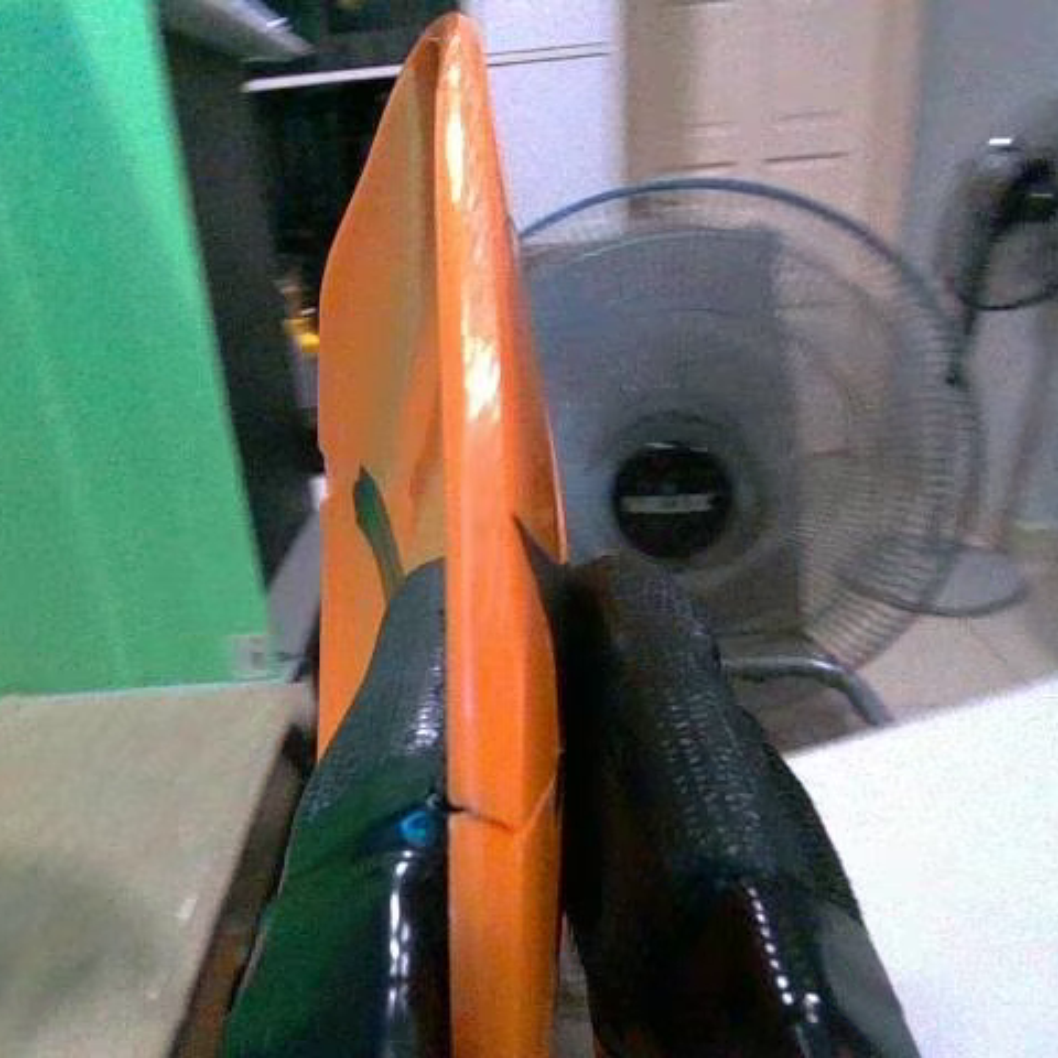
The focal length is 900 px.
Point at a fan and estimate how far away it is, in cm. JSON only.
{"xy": [697, 274], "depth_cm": 67.0}
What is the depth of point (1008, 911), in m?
0.31
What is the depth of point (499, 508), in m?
0.06
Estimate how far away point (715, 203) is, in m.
0.66
